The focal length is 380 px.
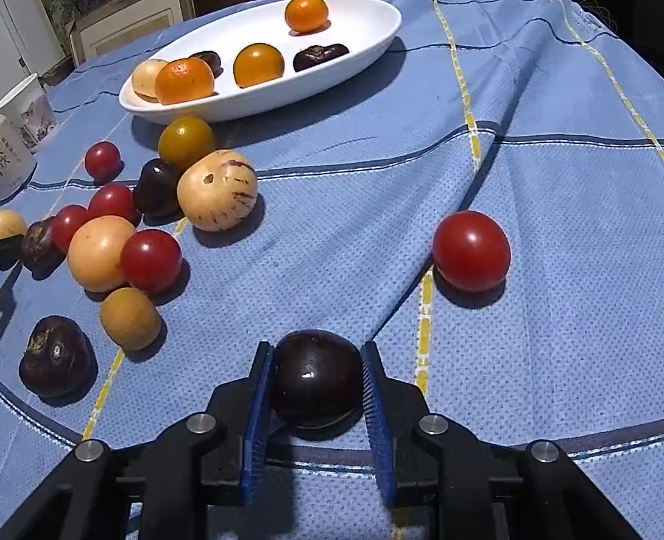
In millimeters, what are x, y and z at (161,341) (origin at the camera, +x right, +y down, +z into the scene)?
(-75, 32, 152)

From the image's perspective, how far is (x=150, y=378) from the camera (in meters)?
0.142

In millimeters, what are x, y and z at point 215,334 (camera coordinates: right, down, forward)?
(-48, 27, 149)

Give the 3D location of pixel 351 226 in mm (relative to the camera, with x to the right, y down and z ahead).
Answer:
(9, -20, 169)

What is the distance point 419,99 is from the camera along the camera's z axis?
225 mm

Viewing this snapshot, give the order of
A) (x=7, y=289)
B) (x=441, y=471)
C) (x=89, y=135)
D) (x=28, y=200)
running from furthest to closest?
(x=89, y=135)
(x=28, y=200)
(x=7, y=289)
(x=441, y=471)

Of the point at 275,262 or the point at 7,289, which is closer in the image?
the point at 275,262

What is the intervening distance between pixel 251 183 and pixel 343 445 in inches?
4.74

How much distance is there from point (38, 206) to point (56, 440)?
0.227 metres

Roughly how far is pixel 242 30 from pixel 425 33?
20.1 cm

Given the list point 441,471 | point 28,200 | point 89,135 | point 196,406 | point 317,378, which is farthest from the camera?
point 89,135

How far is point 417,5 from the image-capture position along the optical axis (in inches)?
13.58

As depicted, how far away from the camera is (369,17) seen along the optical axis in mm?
297

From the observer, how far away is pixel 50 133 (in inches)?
13.49

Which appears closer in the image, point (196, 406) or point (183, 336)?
point (196, 406)

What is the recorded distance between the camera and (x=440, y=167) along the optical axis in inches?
6.52

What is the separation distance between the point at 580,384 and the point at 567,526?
7.9cm

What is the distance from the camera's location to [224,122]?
25.1 cm

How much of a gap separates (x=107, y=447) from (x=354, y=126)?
0.685 ft

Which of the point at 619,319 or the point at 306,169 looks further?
the point at 306,169

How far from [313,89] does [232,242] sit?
0.115m

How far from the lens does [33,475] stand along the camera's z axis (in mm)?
116

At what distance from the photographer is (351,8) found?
0.314 m
